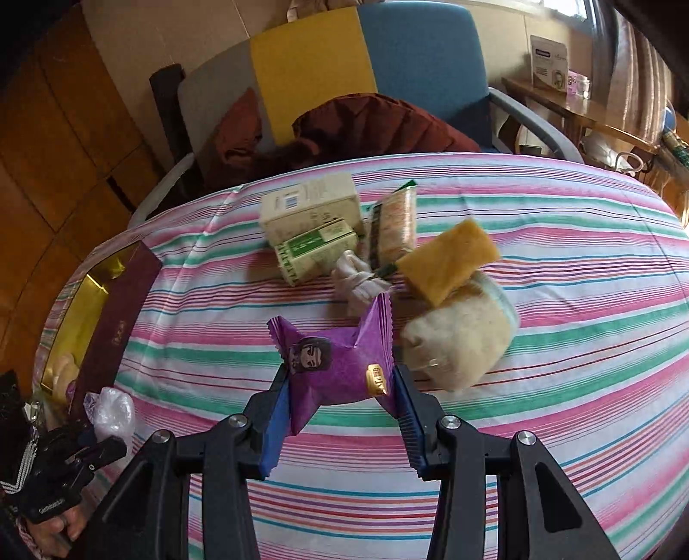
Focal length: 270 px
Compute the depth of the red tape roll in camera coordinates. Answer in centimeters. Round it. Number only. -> Not in frame
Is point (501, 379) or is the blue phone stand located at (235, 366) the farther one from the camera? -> Not in this picture
Find a yellow sponge. Give the pixel, then the depth in centimeters. -> (448, 259), 15 cm
Compute the depth of point (343, 116) in camera coordinates. Answer in centimeters. Round it. Number only. -> 44
Locate any tabletop and estimate the distance from the camera (centimeters). -> (560, 302), 17 cm
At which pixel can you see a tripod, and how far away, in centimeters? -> Tripod not found
Do you think the cartons located at (310, 216) or point (218, 176) is closer to the camera? -> cartons located at (310, 216)
